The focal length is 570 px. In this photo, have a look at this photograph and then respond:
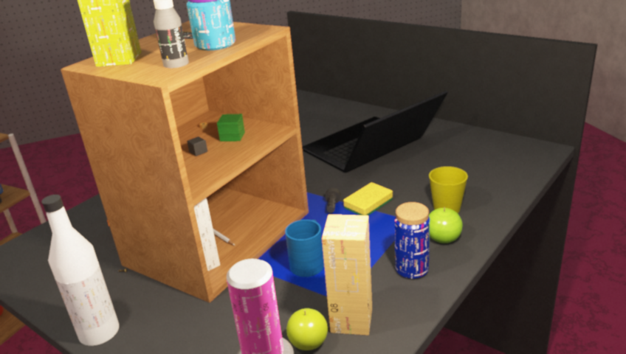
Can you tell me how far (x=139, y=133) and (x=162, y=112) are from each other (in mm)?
90

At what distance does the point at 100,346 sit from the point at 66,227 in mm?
250

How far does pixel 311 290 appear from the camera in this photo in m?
1.163

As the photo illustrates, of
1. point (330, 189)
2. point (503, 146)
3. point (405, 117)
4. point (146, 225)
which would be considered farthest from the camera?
point (503, 146)

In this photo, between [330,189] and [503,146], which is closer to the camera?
[330,189]

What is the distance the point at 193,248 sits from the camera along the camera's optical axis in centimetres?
109.7

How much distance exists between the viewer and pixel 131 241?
3.982ft

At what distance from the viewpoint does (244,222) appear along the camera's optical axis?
54.12 inches

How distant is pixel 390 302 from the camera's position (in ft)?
3.650

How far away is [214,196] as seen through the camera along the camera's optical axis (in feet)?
4.896

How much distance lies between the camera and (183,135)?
1.302 metres

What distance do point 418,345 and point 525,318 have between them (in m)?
1.113

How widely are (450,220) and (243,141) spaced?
1.561ft

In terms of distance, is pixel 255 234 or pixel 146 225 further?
pixel 255 234

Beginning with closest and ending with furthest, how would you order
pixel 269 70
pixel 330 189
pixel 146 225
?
pixel 146 225 < pixel 269 70 < pixel 330 189

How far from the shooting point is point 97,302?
1046mm

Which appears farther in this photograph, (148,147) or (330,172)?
(330,172)

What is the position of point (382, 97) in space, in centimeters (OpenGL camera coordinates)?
(23.4, 26.7, -192.9)

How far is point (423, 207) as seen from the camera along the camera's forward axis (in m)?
1.125

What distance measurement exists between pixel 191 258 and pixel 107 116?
1.017ft

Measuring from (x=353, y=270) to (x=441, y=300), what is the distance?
0.237 metres

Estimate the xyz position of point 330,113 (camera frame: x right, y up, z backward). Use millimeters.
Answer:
(59, 216, -1938)

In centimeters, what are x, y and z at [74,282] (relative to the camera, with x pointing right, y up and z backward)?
(-41.8, -18.6, -100.5)
